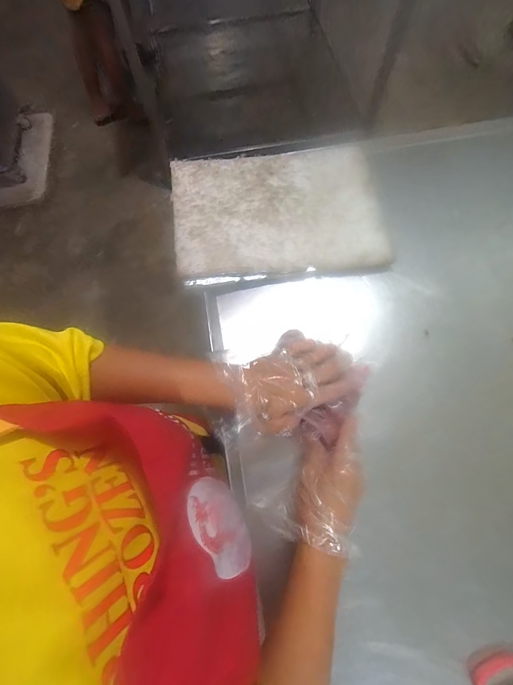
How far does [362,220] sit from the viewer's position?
487 mm

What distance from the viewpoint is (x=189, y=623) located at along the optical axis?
19.7 cm

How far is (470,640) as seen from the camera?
0.321 metres

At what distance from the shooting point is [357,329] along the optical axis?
1.513 feet

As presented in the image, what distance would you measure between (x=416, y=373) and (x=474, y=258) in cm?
22.8

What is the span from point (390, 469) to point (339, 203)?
40.6 centimetres

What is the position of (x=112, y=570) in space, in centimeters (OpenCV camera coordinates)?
(-8.4, 13.2, 17.7)

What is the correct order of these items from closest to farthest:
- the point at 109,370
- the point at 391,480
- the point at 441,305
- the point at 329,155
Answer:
the point at 109,370 → the point at 391,480 → the point at 441,305 → the point at 329,155

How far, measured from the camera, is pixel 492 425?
39.4cm

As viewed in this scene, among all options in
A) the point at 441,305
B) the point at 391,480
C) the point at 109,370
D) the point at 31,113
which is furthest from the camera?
the point at 31,113

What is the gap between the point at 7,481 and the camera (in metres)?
0.166

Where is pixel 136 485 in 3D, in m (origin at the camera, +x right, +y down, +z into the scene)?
(-0.091, 0.108, 0.230)

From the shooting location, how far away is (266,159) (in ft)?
1.830

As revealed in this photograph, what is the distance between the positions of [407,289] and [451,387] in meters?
0.155

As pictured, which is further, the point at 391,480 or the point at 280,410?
the point at 391,480

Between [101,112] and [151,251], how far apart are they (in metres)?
1.133

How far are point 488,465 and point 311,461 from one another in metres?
0.235

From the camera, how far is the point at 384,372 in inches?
17.13

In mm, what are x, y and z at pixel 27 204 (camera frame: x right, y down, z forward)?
(-1301, -785, 1730)

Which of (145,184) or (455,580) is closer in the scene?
(455,580)

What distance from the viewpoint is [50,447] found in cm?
19.7

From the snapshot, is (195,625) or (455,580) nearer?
(195,625)

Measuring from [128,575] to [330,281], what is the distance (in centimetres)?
42.7
